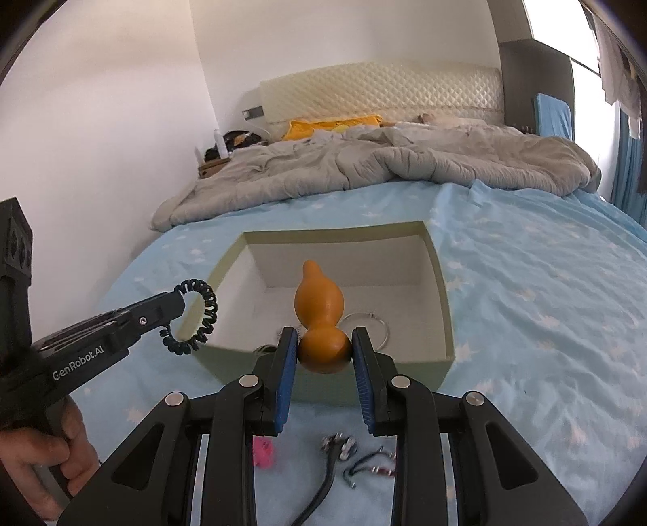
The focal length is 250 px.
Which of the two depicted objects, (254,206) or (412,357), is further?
(254,206)

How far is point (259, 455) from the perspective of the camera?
182 mm

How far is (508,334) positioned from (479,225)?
262 millimetres

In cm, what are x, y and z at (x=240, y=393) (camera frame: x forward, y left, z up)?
(6.9, 2.6, -3.9)

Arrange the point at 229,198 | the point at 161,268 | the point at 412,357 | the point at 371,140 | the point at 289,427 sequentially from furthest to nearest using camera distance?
1. the point at 371,140
2. the point at 229,198
3. the point at 161,268
4. the point at 412,357
5. the point at 289,427

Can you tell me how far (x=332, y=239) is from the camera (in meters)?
0.297

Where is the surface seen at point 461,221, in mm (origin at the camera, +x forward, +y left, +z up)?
(442, -286, 99)

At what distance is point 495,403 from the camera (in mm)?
182

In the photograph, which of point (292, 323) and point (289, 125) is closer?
point (292, 323)

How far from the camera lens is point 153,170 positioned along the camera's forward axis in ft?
3.603

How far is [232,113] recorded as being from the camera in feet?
5.154

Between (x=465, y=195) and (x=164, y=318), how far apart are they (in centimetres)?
61.9

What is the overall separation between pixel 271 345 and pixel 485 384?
261mm

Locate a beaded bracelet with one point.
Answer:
(362, 467)

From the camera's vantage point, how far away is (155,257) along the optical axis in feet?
1.878

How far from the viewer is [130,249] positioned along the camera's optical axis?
0.986 meters

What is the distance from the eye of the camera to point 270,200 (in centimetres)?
65.2

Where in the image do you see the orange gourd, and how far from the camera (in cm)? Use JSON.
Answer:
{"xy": [320, 308], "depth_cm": 12.9}

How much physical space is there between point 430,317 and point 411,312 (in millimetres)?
59
